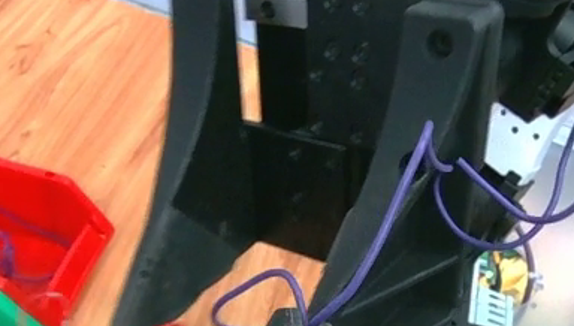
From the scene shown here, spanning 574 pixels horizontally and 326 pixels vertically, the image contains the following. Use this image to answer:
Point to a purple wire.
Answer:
(377,248)

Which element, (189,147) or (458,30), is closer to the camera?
(458,30)

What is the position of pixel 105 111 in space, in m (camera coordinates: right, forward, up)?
(-0.200, 0.730, 0.055)

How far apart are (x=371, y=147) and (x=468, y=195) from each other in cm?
3.8

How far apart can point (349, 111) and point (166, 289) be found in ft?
0.271

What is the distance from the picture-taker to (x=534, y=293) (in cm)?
67.2

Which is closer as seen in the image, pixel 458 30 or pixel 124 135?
pixel 458 30

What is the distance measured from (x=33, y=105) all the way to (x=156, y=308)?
1.862ft

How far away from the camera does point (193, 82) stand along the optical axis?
21.4cm

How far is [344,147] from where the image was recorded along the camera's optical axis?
0.717 ft

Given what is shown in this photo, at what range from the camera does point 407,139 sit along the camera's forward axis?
17.7 centimetres

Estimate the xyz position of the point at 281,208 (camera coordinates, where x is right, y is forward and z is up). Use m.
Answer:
(-0.002, 0.243, -0.018)

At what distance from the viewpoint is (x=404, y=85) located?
0.582 feet

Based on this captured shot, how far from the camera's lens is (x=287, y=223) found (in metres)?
0.245

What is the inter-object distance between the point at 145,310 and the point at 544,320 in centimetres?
55.9

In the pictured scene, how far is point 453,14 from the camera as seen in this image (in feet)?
0.558

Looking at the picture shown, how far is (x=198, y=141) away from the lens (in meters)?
0.212

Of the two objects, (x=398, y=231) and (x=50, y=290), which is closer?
(x=398, y=231)
